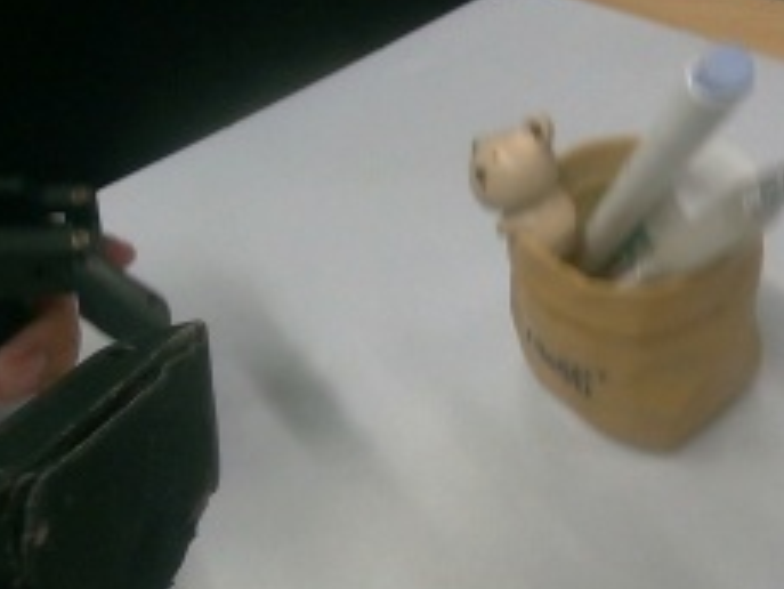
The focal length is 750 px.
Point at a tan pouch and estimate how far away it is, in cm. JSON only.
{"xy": [641, 351], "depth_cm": 21.2}
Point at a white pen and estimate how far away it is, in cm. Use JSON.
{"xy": [683, 237], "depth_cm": 18.8}
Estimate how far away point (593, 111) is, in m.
0.41
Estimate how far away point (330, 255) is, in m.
0.37
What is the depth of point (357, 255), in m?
0.37
